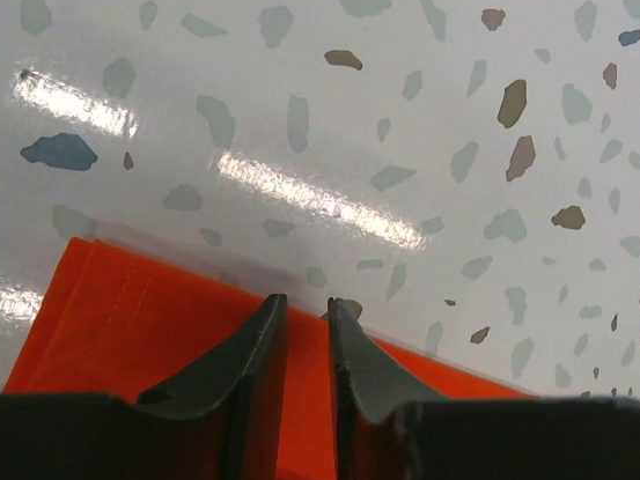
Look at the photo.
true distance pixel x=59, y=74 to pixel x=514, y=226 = 17.7 centimeters
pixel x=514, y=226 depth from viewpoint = 19.2 centimeters
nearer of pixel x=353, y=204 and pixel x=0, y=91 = pixel x=0, y=91
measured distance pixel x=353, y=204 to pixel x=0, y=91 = 11.5 centimeters
